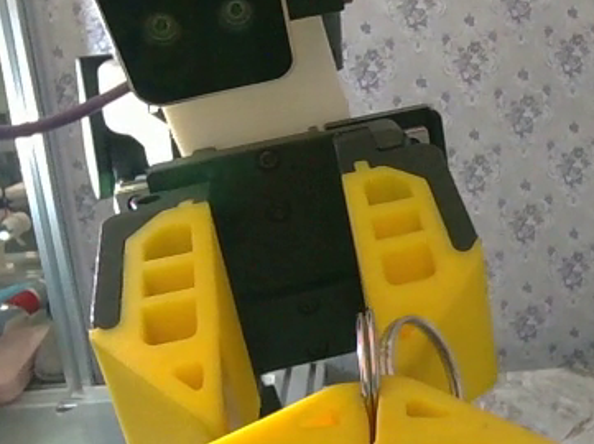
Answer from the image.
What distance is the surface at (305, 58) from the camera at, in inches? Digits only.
6.8
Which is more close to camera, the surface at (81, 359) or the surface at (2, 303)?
surface at (81, 359)
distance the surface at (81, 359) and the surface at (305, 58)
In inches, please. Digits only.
28.9
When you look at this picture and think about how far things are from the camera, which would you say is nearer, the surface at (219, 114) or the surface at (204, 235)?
surface at (204, 235)
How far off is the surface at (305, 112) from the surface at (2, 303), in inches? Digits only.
37.6
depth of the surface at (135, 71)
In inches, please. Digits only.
6.5
